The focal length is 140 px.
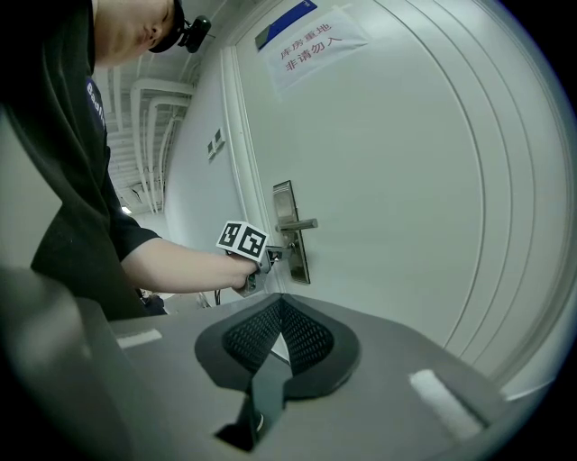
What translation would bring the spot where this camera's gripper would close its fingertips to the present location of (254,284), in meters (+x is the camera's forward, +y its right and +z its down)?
(0.189, -0.071, 0.077)

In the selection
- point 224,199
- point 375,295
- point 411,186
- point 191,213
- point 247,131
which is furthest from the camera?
point 191,213

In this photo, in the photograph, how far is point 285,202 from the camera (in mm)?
412

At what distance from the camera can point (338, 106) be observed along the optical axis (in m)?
0.247

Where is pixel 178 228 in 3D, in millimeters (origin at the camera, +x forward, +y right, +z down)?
(1820, -1728, -2)

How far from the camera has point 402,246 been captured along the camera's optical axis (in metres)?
0.250

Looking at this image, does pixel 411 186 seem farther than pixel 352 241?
No

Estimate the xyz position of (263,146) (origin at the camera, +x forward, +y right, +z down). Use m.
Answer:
(0.418, -0.084, -0.278)

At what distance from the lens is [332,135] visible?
281mm

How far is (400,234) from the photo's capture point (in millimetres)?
248

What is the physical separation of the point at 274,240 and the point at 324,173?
289mm

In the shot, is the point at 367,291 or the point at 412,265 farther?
the point at 367,291

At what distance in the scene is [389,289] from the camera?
0.287 m

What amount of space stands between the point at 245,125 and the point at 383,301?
0.740 metres

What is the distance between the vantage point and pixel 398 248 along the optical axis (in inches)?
10.12

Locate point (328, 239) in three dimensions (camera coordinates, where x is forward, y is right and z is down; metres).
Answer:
(0.363, 0.110, 0.032)

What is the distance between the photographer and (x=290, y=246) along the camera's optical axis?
43.8 cm

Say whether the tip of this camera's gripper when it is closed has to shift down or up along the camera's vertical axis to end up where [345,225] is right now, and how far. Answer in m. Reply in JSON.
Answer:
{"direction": "up", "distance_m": 0.060}

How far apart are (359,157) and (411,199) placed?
14.3cm

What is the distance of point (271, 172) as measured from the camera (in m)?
0.424

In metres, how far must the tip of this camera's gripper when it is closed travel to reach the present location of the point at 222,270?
0.186

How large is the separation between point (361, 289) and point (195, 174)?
4.003 feet

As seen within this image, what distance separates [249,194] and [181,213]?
1543 mm

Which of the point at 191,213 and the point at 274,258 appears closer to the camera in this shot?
the point at 274,258

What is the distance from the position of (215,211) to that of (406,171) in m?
0.880

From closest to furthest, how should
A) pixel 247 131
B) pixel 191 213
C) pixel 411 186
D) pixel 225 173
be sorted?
1. pixel 411 186
2. pixel 247 131
3. pixel 225 173
4. pixel 191 213

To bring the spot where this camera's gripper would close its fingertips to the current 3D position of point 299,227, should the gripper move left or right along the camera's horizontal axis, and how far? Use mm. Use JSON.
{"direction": "right", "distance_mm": 37}
